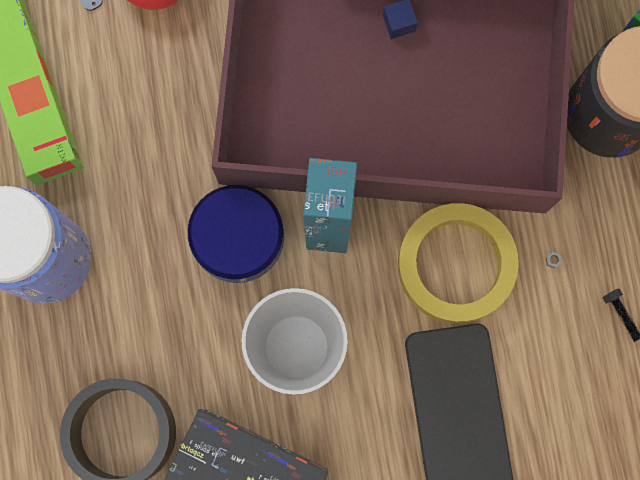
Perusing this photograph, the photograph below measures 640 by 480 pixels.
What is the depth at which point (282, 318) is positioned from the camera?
3.390 feet

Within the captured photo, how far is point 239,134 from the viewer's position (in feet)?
3.495

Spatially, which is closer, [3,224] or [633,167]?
[3,224]

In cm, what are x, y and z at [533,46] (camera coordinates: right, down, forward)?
(19.9, -18.0, 107.8)

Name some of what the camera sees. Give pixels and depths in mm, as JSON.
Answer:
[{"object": "cup", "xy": [294, 341], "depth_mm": 1035}, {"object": "box", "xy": [329, 204], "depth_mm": 876}]

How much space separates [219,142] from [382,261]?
0.186m

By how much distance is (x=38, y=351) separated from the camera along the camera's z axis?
1038mm

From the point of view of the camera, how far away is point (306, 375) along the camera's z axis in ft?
3.380

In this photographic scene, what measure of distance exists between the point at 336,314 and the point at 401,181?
12.8 centimetres

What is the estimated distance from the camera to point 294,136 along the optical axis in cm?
106.5

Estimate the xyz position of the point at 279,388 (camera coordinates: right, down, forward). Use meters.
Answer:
(-0.033, 0.122, 0.947)

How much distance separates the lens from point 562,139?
990 millimetres

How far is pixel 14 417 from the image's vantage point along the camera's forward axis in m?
1.029

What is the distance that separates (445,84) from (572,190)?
5.99 inches

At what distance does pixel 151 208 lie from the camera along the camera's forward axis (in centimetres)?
105.8

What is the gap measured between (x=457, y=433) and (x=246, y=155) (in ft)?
1.033

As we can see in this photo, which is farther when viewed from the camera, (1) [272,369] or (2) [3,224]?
(1) [272,369]

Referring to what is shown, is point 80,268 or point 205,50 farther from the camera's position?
point 205,50
